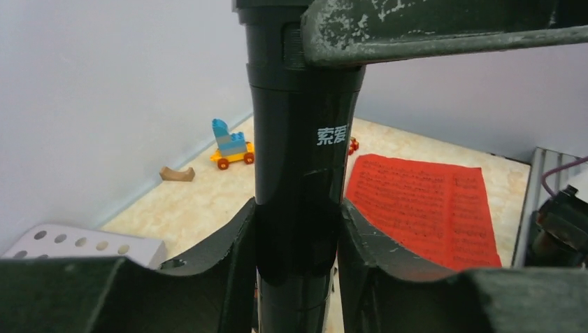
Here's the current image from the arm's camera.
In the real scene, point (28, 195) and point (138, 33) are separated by 36.4 centimeters, point to point.
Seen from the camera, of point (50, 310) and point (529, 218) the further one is point (529, 218).
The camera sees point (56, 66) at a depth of 51.8 centimeters.
